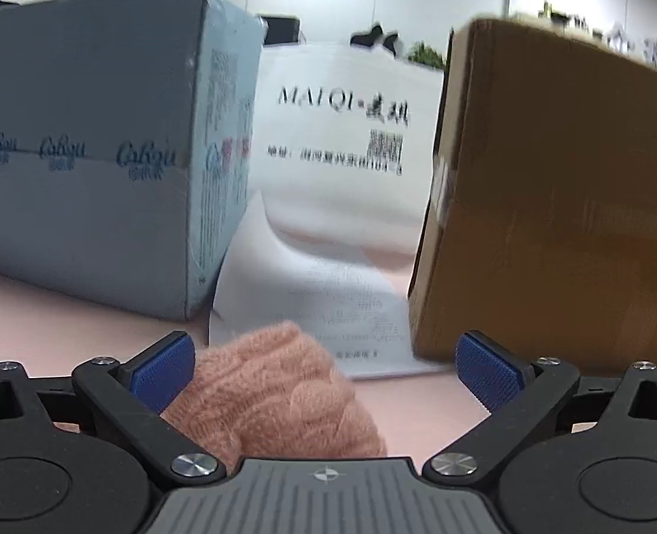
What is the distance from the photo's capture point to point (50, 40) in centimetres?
28.6

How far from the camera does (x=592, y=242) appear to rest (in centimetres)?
31.4

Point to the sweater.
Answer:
[277, 391]

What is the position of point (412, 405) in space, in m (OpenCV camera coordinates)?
(0.062, 0.104, 0.317)

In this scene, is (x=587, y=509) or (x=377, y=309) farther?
(x=377, y=309)

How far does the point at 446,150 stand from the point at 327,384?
238mm

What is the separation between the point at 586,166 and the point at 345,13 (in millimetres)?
3855

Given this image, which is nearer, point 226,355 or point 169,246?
point 226,355

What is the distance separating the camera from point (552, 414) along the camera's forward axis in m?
0.074

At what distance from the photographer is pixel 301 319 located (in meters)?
0.415

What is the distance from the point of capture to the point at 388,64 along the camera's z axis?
0.598 meters

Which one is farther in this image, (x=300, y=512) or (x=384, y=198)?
(x=384, y=198)

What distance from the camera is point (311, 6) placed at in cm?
348.4

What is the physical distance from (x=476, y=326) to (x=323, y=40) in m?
3.819

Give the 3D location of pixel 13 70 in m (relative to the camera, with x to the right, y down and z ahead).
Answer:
(-0.290, -0.173, 0.298)

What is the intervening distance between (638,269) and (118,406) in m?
0.394

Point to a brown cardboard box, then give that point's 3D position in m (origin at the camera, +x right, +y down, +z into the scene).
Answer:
(596, 214), at (0.214, -0.038, 0.305)

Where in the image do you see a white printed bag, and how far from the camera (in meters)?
(342,189), 0.541 meters

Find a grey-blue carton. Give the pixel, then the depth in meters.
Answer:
[57, 165], 0.328 meters

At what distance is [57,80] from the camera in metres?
0.299

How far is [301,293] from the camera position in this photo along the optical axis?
0.463 m
